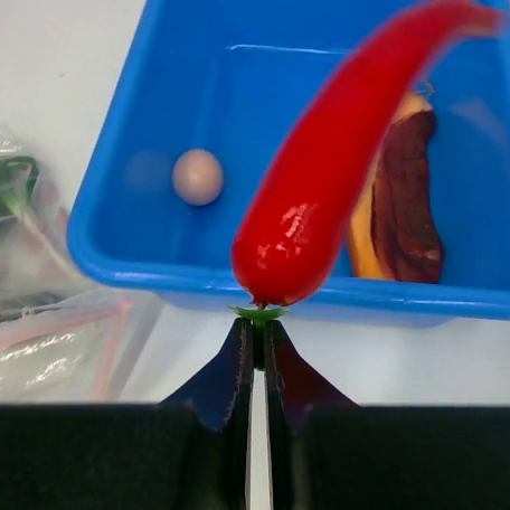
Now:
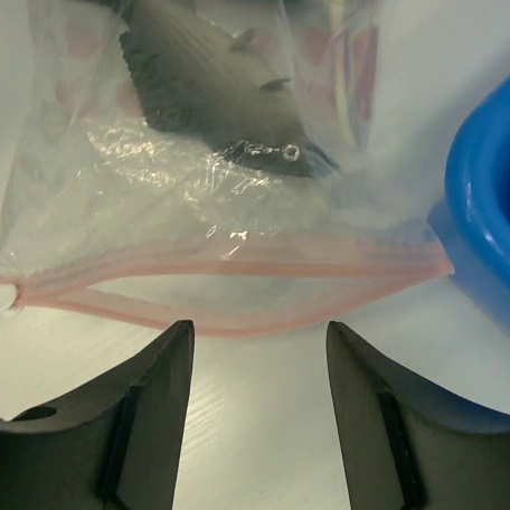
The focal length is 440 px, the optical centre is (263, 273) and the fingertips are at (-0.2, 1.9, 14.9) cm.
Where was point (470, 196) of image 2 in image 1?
[88, 262]
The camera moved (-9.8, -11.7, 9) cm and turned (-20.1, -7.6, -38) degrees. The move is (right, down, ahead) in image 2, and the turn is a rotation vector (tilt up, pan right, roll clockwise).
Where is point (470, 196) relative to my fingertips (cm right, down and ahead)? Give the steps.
Match in image 1: (88, 262)
Lens distortion: small
Without the rotation = (88, 262) rotated by (20.1, 7.6, 38) degrees = (232, 16)
Shift in x = 232 - 470 = -238 px
Pixels from centre = 232 - 263 = -31 px
Depth = (focal length × move right - pixels from centre × move ahead) / shift = (440 × (-9.8) - (-31) × 9) / (-238) = (-4312 - (-279)) / (-238) = -4033 / (-238) = 16.9 cm
Right of the camera = (x - centre x) × depth / focal length = (470 - 263) × 16.9 / 440 = 8.0 cm
Down from the camera = (y - centre y) × depth / focal length = (196 - 273) × 16.9 / 440 = -3.0 cm
From the fingertips = (right, down, depth) - fingertips = (8.0, -3.0, 16.9) - (-0.2, 1.9, 14.9) = (8.2, -4.9, 2.0) cm
Would the fingertips close on that exact spot? no
